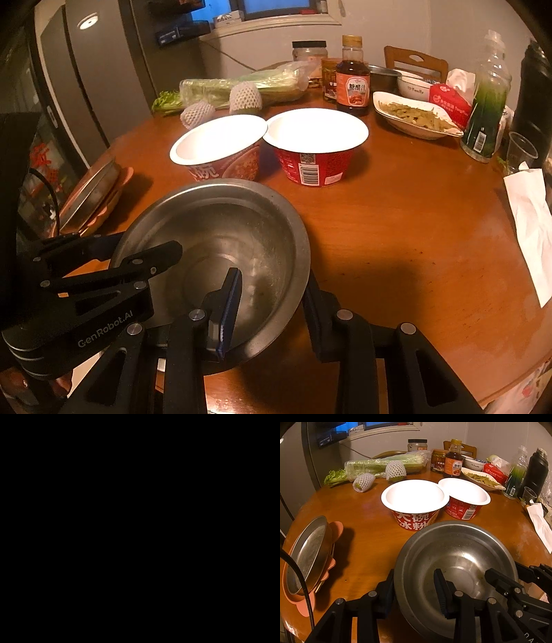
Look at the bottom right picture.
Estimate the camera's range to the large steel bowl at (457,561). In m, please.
Roughly 0.148 m from the viewpoint.
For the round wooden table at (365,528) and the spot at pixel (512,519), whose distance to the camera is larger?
The spot at pixel (512,519), it's more distant.
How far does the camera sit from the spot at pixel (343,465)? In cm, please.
Its depth is about 98.7 cm.
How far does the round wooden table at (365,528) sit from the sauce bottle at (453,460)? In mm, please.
324 mm or so.
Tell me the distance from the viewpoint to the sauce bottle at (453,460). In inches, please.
Somewhere near 11.8 in.
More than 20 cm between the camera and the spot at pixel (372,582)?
No.
